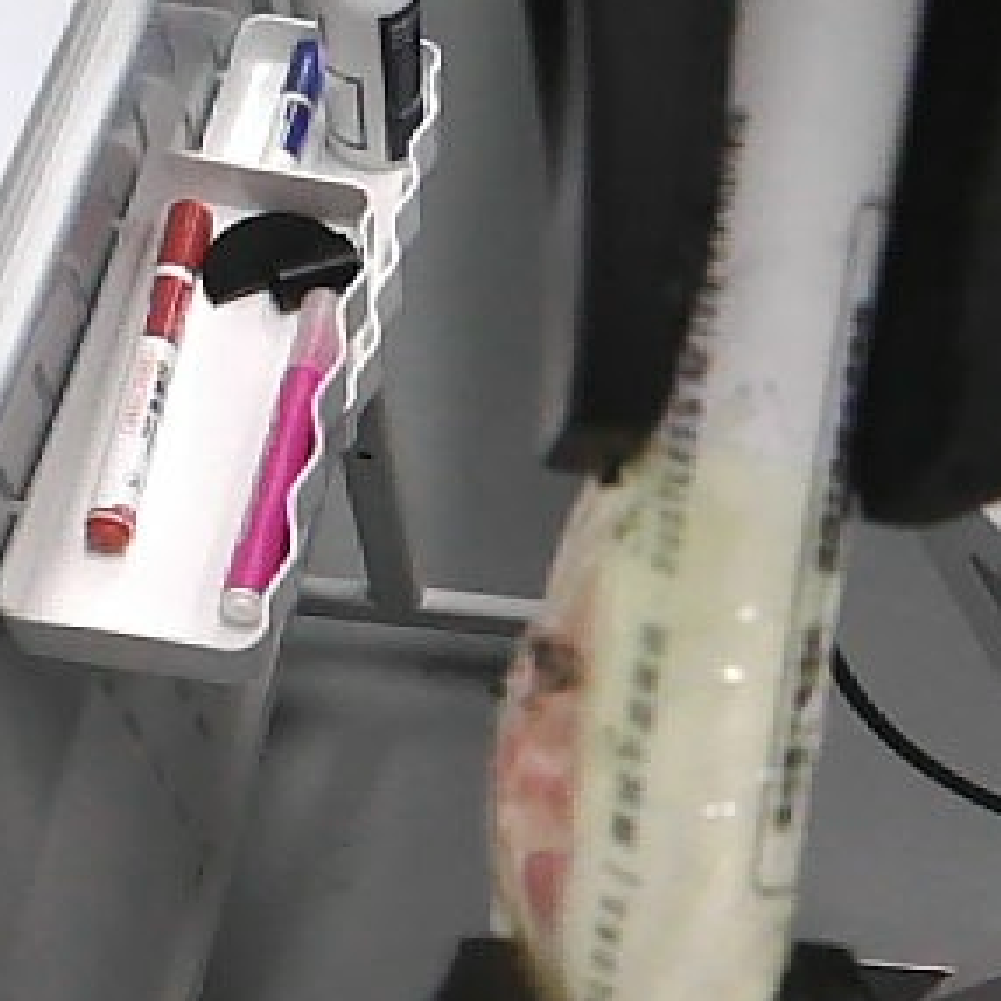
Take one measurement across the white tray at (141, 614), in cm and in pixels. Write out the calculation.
Real size ≈ 9.6 cm
Opposite edges: (99, 301), (365, 397)
Size in pixels = sqrt((365 - 99)^2 + (397 - 301)^2) = 283 px
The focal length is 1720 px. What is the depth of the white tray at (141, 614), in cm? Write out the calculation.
Depth = focal length * real size / size in pixels = 1720 * 9.6 / 283 = 58.3 cm
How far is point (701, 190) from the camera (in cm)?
9.2
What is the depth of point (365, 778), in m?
1.236
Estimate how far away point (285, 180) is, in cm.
63.2
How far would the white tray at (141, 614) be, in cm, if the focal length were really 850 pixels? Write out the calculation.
Depth = focal length * real size / size in pixels = 850 * 9.6 / 283 = 28.8 cm
